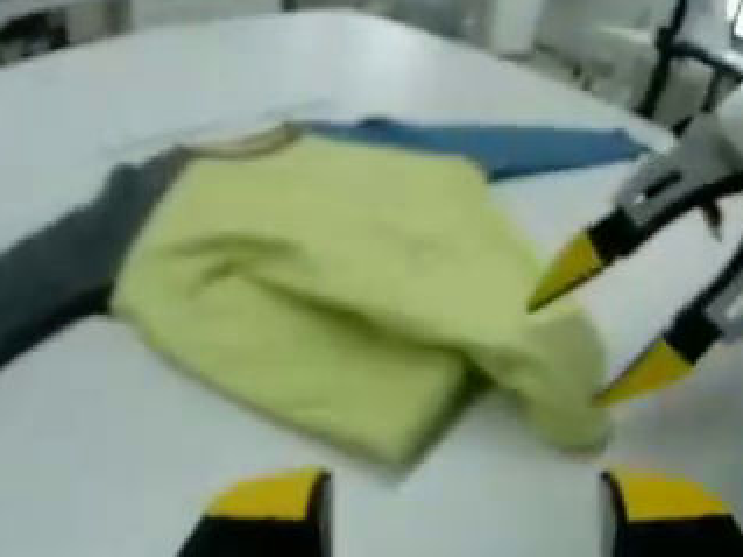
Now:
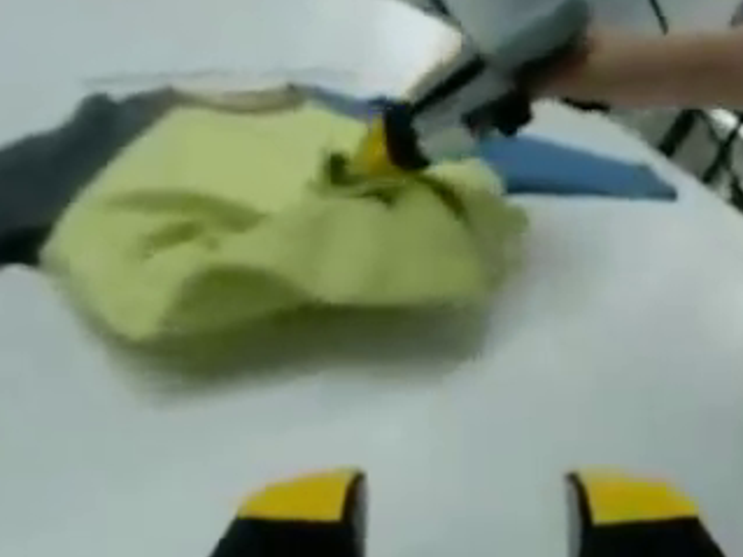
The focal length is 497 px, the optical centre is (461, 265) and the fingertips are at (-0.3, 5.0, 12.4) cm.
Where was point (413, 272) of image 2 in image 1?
[430, 273]
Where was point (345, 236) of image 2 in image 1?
[364, 250]
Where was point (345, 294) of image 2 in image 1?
[370, 298]
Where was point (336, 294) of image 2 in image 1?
[362, 299]
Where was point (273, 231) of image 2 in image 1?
[301, 255]
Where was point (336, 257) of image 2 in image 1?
[361, 270]
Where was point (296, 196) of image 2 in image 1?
[314, 221]
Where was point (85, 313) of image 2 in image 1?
[161, 352]
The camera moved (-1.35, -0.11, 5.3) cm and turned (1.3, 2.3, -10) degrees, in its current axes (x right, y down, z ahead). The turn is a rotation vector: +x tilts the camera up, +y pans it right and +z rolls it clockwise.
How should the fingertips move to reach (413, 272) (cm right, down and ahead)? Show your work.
Same point in image 1: (430, 273)
Lens distortion: small
With the camera's turn undone = (430, 273) rotated by (-1.3, -2.3, 10) degrees = (408, 277)
Parallax in x = 408 − 413 = -5 px, too small to triangulate
Depth ≈ 23.0 cm
Right of the camera = (x − centre x) × depth / focal length = (413 − 461) × 23.0 / 497 = -2.2 cm
Down from the camera = (y − centre y) × depth / focal length = (272 − 265) × 23.0 / 497 = 0.3 cm
Offset = (right, down, depth) − fingertips = (-2.2, 0.3, 23.0) − (-0.3, 5.0, 12.4) = (-1.9, -4.7, 10.6) cm
Would closing now pinch that exact spot? no
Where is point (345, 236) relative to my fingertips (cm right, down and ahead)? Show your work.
Same point in image 1: (364, 250)
Lens distortion: small
With the camera's turn undone = (364, 250) rotated by (-1.3, -2.3, 10) degrees = (346, 243)
Parallax in y = 243 − 236 = 7 px, too small to triangulate
Depth ≈ 22.6 cm
Right of the camera = (x − centre x) × depth / focal length = (345 − 461) × 22.6 / 497 = -5.3 cm
Down from the camera = (y − centre y) × depth / focal length = (236 − 265) × 22.6 / 497 = -1.3 cm
Offset = (right, down, depth) − fingertips = (-5.3, -1.3, 22.6) − (-0.3, 5.0, 12.4) = (-5.0, -6.3, 10.2) cm
Would closing now pinch that exact spot? no
